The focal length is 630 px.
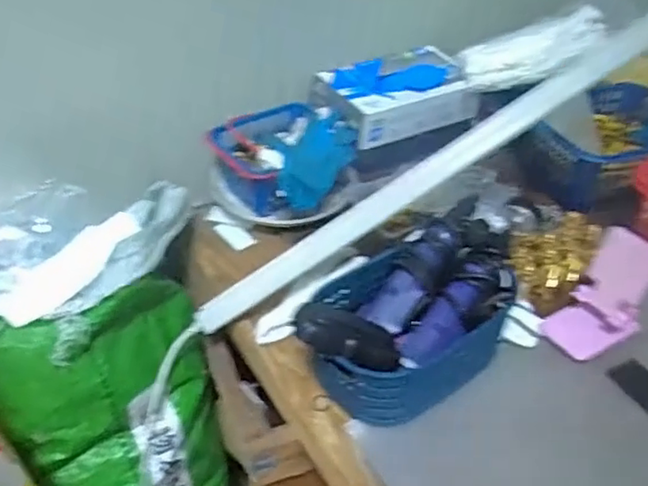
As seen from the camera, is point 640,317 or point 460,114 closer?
point 640,317

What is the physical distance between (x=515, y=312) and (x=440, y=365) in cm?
18.3

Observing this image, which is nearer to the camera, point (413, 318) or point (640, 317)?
point (413, 318)

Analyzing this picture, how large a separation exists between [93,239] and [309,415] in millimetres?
305

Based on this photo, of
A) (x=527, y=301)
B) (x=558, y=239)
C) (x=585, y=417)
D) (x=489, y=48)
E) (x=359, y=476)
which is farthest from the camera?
(x=489, y=48)

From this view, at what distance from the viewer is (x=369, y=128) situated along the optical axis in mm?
861

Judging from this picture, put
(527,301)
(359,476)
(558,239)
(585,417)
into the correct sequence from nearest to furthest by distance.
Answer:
1. (359,476)
2. (585,417)
3. (527,301)
4. (558,239)

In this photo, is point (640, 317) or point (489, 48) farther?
point (489, 48)

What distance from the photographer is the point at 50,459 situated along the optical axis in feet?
2.23

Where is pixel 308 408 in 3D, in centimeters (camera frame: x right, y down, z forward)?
(-1.6, 17.0, 64.4)

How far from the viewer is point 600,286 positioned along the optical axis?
0.71m

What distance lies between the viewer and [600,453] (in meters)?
0.64

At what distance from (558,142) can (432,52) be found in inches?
9.92

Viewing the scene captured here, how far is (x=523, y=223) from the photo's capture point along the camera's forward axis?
28.17 inches

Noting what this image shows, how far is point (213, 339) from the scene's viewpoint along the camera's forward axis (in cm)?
78.0

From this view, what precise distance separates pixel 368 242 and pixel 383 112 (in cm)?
19.3

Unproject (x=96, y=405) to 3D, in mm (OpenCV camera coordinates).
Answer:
(-247, 176, 680)

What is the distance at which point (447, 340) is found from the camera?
24.15 inches

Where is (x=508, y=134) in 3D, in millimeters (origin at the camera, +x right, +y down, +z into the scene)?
(205, -120, 698)

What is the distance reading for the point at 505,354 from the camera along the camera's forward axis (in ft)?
2.34

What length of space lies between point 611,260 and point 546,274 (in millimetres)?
93

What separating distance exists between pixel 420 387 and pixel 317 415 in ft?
0.38

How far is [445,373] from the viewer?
0.60 meters
